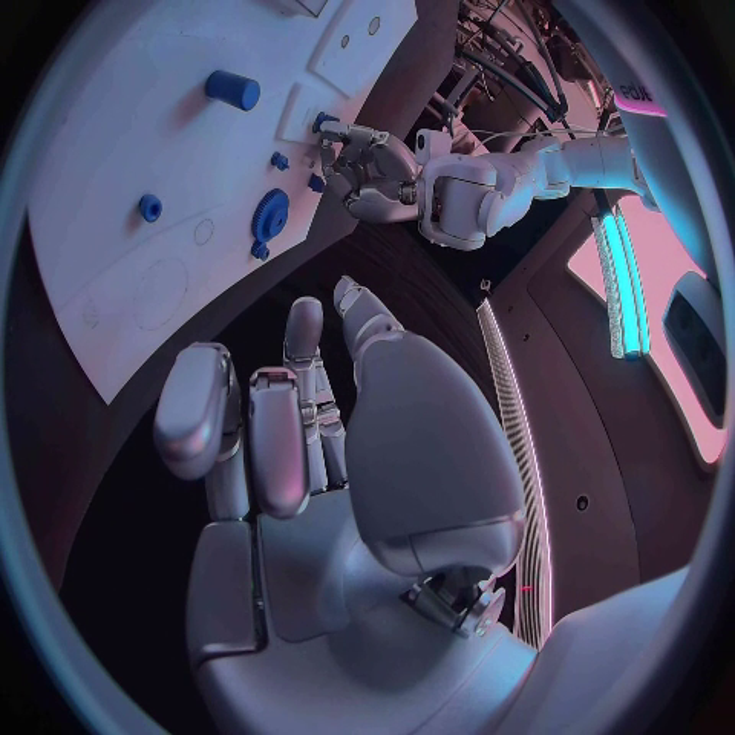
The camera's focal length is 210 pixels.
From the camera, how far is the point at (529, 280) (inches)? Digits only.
79.0
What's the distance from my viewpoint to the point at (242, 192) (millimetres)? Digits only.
162
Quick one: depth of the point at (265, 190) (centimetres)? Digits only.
19.4
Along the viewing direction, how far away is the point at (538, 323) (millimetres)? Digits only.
1663
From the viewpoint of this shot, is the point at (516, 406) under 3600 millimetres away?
yes
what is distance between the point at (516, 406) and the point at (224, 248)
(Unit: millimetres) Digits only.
2066
